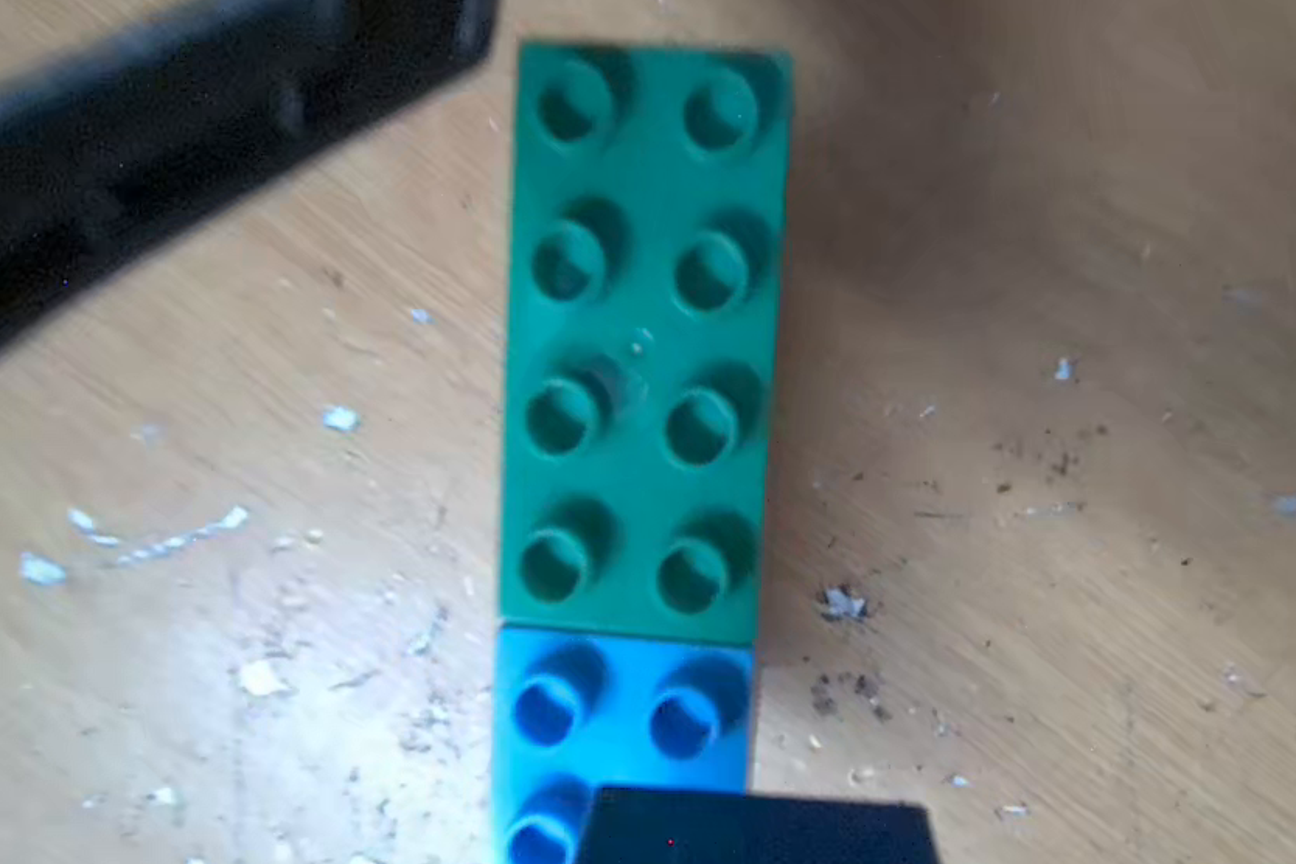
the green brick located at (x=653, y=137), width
Approximately 3.1 centimetres
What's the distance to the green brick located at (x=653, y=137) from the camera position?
Approximately 11.9 centimetres
